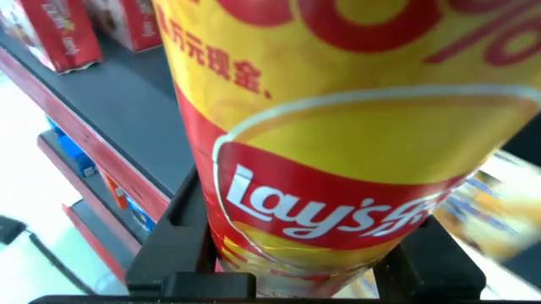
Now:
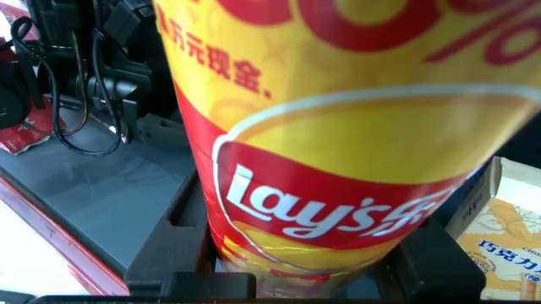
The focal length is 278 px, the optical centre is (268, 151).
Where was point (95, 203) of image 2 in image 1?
[123, 124]
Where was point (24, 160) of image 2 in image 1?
[64, 81]
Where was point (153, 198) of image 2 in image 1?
[171, 130]
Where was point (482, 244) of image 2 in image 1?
hidden
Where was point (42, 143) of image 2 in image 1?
[79, 71]
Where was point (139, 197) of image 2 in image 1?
[159, 126]
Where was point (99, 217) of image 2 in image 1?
[126, 134]
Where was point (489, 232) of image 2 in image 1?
hidden
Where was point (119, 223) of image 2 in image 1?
[142, 141]
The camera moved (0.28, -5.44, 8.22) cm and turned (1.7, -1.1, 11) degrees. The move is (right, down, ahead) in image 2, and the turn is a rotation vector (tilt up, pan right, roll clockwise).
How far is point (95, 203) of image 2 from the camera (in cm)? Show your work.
Same point in image 1: (123, 124)
Lens distortion: small
Corrected for the turn = (123, 124) rotated by (-1.7, 1.1, -11) degrees = (128, 160)
Parallax in y = 160 − 203 = -43 px
Pixels from centre = 160 − 151 = 9 px
Depth = (focal length × move down − pixels from centre × move ahead) / parallax = (278 × (-5.44) − 9 × 8.22) / (-43) = (-1512.32 − 73.98) / (-43) = -1586.3 / (-43) = 36.9 cm
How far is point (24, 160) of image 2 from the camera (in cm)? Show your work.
Same point in image 1: (64, 81)
Lens distortion: small
Corrected for the turn = (64, 81) rotated by (-1.7, 1.1, -11) degrees = (64, 129)
Parallax in x = 64 − 24 = 40 px
Pixels from centre = 64 − 268 = -204 px
Depth = (focal length × move right − pixels from centre × move ahead) / parallax = (278 × 0.28 − (-204) × 8.22) / 40 = (77.84 − (-1676.88)) / 40 = 1754.72 / 40 = 43.9 cm
